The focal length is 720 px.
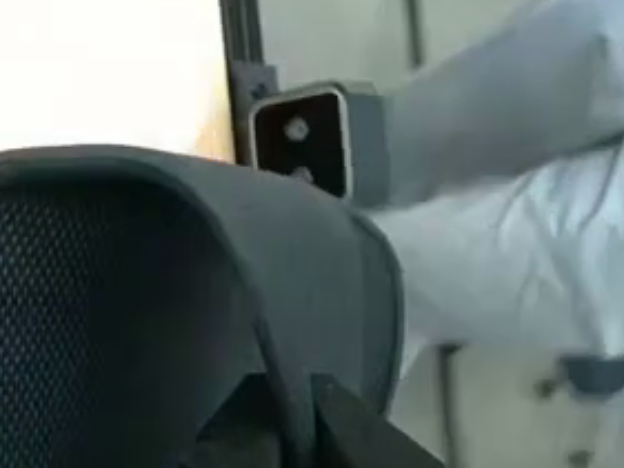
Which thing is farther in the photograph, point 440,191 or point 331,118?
point 440,191

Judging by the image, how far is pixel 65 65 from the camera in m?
0.201

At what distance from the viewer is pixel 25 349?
0.373 feet

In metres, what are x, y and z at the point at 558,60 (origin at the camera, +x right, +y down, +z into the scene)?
(0.240, -0.169, 0.751)

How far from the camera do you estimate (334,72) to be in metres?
1.847

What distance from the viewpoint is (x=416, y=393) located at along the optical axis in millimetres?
2017

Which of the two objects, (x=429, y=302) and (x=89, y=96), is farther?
(x=429, y=302)

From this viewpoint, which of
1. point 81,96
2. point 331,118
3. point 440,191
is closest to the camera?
point 81,96

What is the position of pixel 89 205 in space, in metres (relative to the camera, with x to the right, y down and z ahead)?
(-0.038, -0.005, 0.119)

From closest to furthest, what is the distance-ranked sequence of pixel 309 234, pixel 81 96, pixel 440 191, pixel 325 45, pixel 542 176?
pixel 309 234, pixel 81 96, pixel 542 176, pixel 440 191, pixel 325 45

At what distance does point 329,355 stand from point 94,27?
5.46 inches

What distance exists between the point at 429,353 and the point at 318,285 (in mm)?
2020

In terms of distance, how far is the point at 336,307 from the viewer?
0.126 m

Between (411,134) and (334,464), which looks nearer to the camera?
(334,464)

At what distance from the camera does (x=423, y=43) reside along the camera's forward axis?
2.168 m

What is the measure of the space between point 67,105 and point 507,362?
2.384 metres

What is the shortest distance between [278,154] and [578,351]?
51.0 cm

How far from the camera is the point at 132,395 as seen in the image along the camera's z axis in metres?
0.128

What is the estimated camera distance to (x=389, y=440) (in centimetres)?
8.2

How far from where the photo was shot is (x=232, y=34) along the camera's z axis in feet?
0.964

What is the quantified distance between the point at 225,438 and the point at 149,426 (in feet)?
0.189

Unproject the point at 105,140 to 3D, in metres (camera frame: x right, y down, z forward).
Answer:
(-0.061, -0.028, 0.211)

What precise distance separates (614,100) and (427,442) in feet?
5.018
